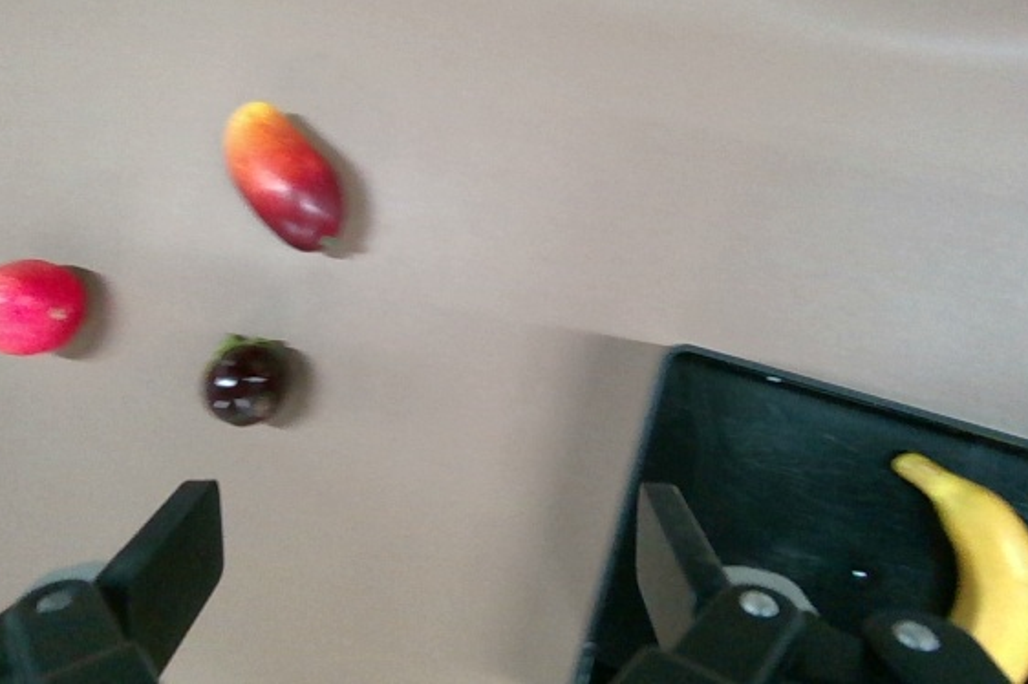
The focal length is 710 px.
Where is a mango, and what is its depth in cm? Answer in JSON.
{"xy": [282, 172], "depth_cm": 49.0}
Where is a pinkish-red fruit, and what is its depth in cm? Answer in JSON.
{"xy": [22, 309], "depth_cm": 52.6}
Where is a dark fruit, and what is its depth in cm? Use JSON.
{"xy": [246, 379], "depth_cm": 49.6}
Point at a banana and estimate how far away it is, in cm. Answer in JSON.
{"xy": [990, 556], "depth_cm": 40.7}
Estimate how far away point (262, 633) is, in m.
0.539
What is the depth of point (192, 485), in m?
0.144
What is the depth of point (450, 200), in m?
0.519
